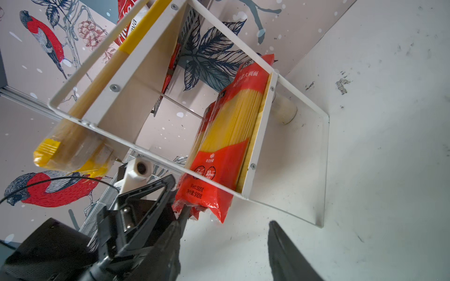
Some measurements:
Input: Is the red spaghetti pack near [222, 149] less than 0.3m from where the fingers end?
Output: Yes
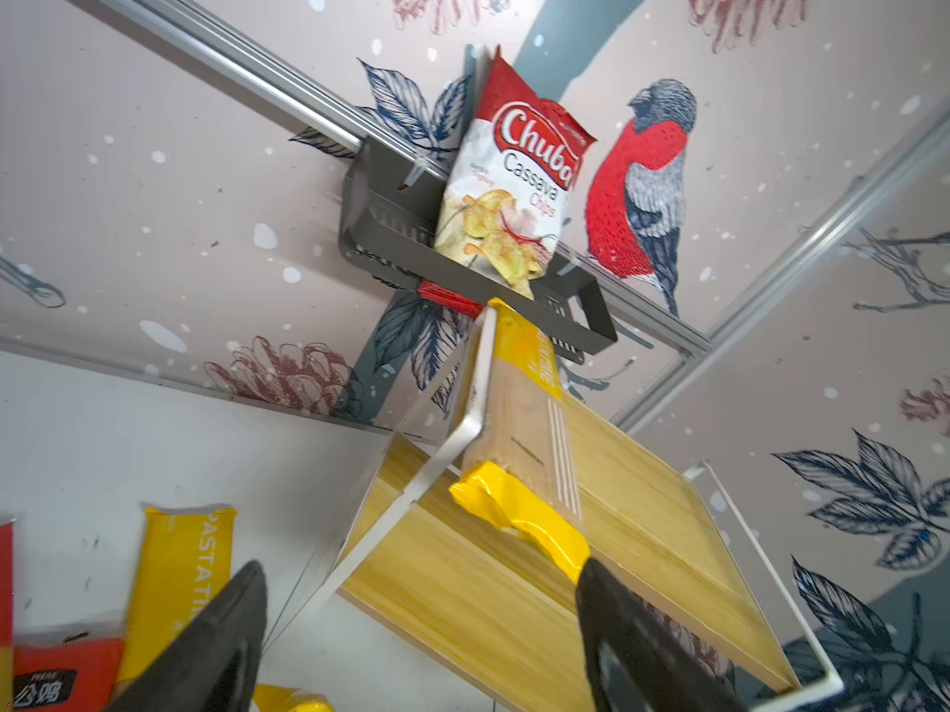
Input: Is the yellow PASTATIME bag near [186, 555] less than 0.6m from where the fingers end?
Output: Yes
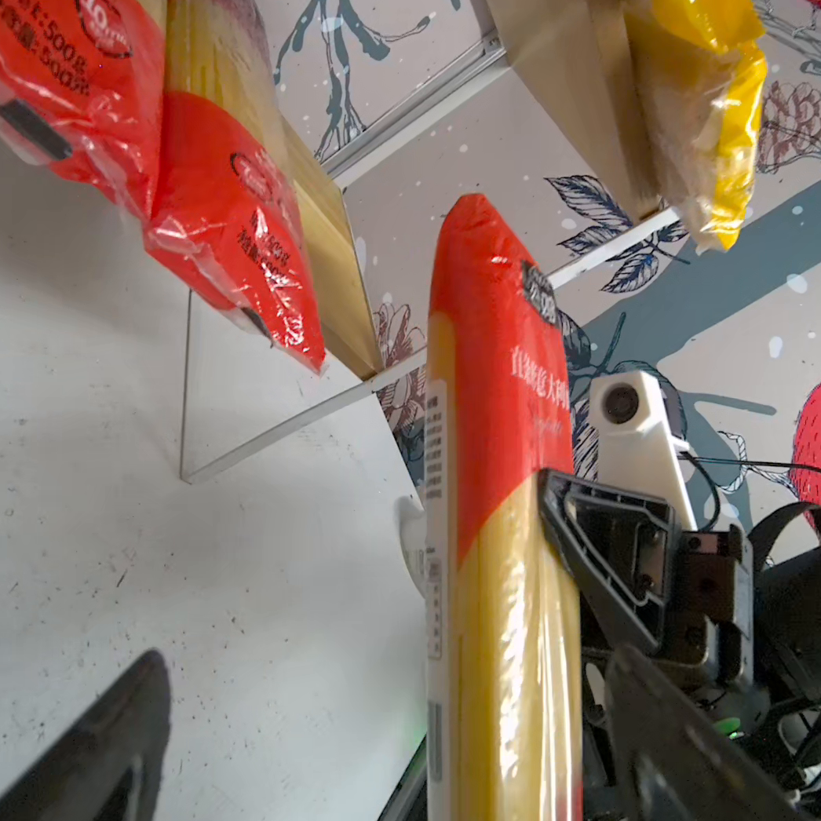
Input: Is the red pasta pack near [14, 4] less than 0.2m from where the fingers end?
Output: Yes
